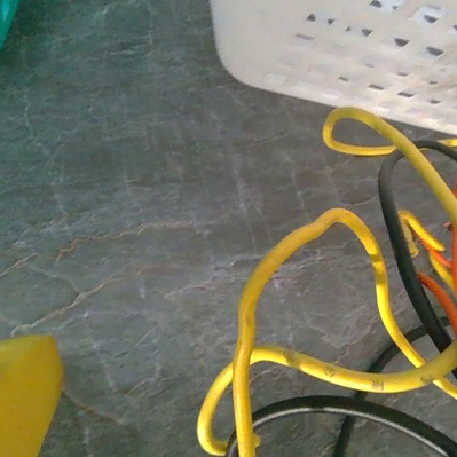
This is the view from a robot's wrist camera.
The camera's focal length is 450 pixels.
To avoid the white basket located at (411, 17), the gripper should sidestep left.
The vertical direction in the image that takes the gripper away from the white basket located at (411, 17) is down.
